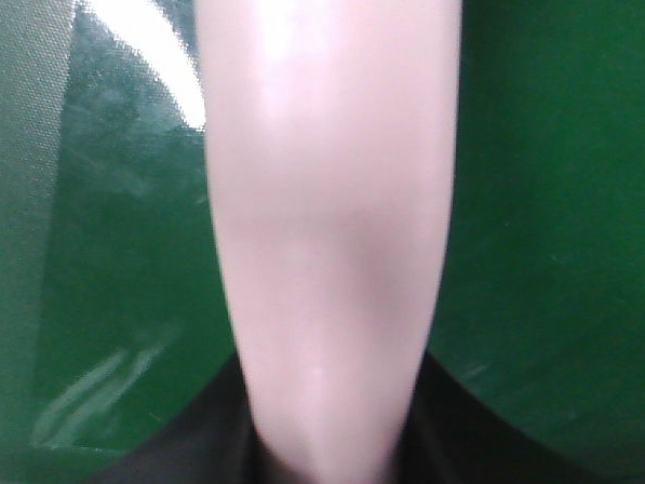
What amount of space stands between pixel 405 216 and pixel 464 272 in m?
0.134

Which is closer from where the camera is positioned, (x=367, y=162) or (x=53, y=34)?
(x=367, y=162)

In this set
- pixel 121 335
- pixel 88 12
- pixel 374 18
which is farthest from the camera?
pixel 121 335

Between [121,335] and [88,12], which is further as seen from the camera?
[121,335]

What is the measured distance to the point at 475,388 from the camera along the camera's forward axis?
208 millimetres

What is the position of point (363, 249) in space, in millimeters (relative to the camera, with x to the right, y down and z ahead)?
(6, 1, 79)

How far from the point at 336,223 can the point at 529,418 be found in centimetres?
18.2

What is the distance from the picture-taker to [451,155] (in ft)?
0.279

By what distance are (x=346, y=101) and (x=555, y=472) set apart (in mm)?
53

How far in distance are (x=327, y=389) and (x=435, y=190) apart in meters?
0.035

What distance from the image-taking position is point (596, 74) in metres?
0.190

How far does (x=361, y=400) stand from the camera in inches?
3.28

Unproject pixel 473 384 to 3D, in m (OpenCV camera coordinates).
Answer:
(0.060, 0.057, 0.216)

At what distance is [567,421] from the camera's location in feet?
0.727

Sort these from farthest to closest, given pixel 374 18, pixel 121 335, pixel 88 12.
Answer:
1. pixel 121 335
2. pixel 88 12
3. pixel 374 18

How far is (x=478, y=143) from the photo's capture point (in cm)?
19.5

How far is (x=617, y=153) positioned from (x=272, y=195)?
16.8 cm

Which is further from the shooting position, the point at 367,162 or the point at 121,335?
the point at 121,335

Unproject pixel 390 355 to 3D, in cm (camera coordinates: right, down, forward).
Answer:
(1.1, 1.8, 8.4)

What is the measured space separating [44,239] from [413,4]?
177 millimetres

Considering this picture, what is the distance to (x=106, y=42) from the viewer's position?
185 millimetres

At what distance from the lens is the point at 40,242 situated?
0.202 m

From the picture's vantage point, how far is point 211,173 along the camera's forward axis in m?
0.082
